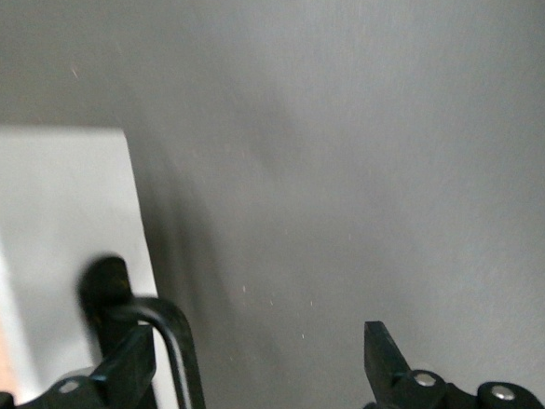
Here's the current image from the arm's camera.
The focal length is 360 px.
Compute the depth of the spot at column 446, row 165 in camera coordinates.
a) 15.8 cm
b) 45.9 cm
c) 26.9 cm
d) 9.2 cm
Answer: c)
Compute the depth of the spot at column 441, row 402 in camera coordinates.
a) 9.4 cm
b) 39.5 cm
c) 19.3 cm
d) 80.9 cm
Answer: a)
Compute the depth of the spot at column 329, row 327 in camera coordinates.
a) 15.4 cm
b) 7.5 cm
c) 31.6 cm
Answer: c)
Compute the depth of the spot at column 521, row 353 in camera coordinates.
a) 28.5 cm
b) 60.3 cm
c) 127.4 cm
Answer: a)
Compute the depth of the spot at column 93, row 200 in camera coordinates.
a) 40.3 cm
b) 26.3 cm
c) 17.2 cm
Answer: c)
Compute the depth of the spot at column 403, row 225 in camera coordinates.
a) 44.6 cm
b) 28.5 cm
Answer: b)
